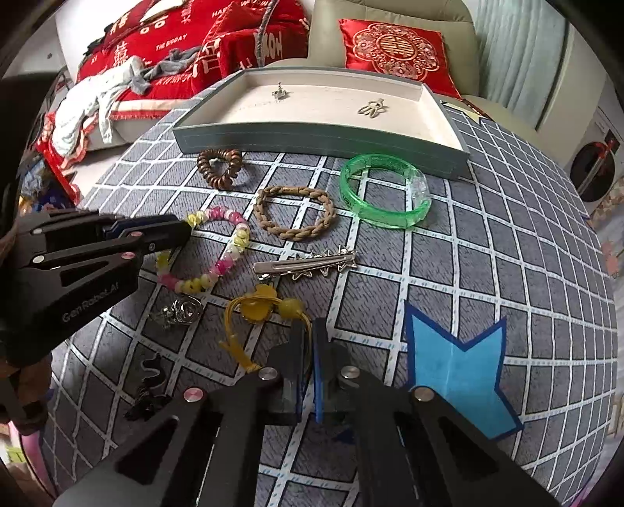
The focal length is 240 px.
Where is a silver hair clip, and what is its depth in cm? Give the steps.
Position in the image: (343, 259)
Edge pixels: (257, 276), (355, 256)
Span in the image = √((355 − 257)² + (276 − 256)²) = 100 px
Real span ≈ 6.2 cm
Distance = focal length × real span ÷ span in the image = 240 × 6.2 ÷ 100 = 14.9 cm
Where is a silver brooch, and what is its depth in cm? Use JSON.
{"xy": [373, 108], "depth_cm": 24.4}
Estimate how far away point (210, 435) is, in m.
0.06
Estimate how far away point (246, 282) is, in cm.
14.5
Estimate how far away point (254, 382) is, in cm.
7.3
